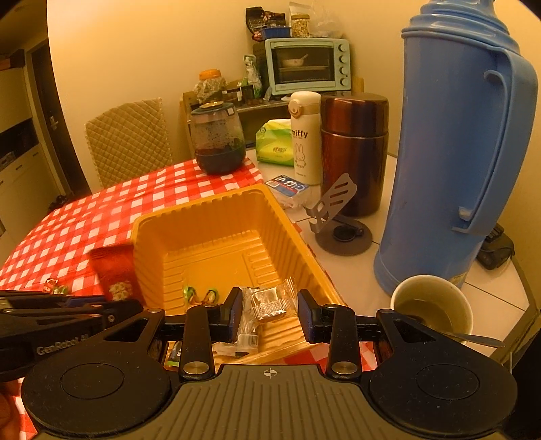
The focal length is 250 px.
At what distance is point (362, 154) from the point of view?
1.150 feet

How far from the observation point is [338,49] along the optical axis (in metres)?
1.000

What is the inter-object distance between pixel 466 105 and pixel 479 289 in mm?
269

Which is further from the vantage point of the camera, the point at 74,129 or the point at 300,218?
the point at 74,129

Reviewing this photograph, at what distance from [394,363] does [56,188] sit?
3627mm

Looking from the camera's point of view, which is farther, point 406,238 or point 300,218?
point 300,218

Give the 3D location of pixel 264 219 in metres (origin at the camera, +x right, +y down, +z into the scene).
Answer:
(-0.006, -0.021, 0.375)

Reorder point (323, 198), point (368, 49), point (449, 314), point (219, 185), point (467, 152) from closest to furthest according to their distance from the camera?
point (467, 152)
point (449, 314)
point (323, 198)
point (219, 185)
point (368, 49)

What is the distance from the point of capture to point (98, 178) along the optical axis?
1.079 m

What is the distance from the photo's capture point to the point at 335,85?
1129 mm

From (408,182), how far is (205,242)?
11.96 inches

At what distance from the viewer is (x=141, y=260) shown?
307mm

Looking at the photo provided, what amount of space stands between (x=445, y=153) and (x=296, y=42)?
1.154 meters

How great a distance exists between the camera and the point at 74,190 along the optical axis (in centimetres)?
260.9

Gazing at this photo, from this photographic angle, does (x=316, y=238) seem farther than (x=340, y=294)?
Yes

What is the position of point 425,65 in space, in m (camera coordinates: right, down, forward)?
(0.125, -0.134, 0.139)

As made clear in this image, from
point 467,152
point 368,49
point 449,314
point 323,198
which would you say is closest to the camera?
point 467,152

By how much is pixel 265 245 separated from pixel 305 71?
3.620ft

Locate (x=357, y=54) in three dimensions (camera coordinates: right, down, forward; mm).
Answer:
(453, -923, 1007)

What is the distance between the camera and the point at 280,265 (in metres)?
0.323

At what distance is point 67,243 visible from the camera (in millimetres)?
446

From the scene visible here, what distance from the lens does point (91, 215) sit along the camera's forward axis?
517 mm

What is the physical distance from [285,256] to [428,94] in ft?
0.778
